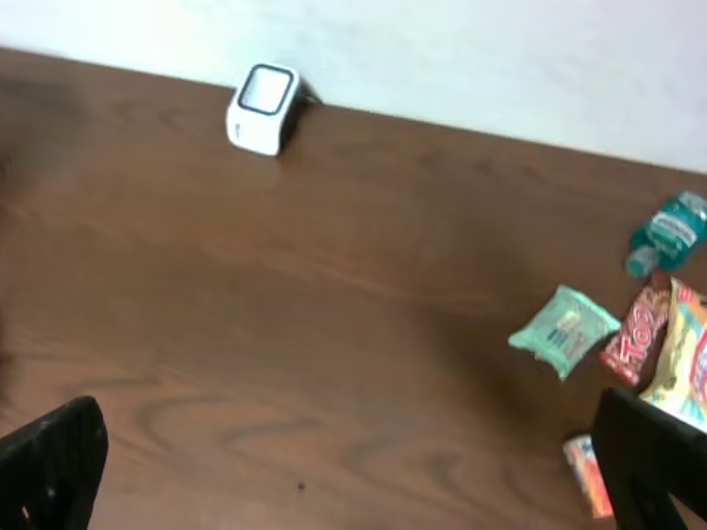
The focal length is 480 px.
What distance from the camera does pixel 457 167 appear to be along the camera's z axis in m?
0.77

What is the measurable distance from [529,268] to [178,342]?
1.568 ft

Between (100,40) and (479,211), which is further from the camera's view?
(100,40)

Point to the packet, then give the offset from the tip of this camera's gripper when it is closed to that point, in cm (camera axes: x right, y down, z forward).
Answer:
(635, 342), offset (35.2, 6.1, 50.2)

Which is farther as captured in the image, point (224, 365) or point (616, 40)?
point (616, 40)

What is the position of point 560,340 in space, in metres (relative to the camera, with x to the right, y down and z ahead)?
(0.247, 0.091, 0.575)

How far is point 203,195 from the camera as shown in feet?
2.34

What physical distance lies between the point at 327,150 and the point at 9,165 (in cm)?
49.7

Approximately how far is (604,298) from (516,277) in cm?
12.0

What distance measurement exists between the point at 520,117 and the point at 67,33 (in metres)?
0.80

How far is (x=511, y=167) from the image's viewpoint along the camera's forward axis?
778 mm

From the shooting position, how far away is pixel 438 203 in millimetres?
727

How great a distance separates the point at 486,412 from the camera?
0.56 m

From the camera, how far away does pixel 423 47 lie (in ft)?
2.35

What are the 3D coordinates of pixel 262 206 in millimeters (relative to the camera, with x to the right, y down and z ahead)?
(-134, -86, 706)

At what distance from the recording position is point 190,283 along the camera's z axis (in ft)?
2.07

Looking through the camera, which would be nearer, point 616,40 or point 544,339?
point 544,339

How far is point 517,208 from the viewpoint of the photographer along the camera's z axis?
2.402ft

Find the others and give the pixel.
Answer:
[588,474]
